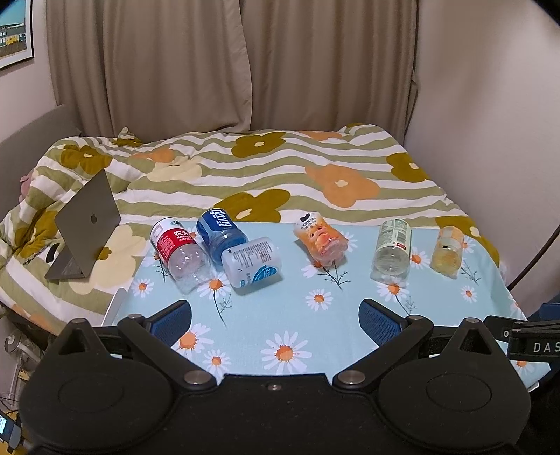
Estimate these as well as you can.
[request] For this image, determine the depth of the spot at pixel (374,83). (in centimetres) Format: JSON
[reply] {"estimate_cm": 125.2}
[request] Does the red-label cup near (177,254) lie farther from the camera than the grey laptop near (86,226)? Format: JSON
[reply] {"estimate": false}
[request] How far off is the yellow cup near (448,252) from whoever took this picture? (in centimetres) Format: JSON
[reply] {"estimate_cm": 37.5}
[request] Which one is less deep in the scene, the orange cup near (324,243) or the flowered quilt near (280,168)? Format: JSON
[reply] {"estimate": "orange cup"}
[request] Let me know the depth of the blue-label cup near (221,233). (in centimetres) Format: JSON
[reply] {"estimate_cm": 39.0}
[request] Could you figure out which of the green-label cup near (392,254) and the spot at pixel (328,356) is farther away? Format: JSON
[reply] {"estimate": "green-label cup near (392,254)"}
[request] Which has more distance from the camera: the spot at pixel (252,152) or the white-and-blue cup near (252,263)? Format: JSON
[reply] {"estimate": "spot at pixel (252,152)"}
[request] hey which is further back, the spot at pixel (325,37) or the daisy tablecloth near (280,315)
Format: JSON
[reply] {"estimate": "spot at pixel (325,37)"}
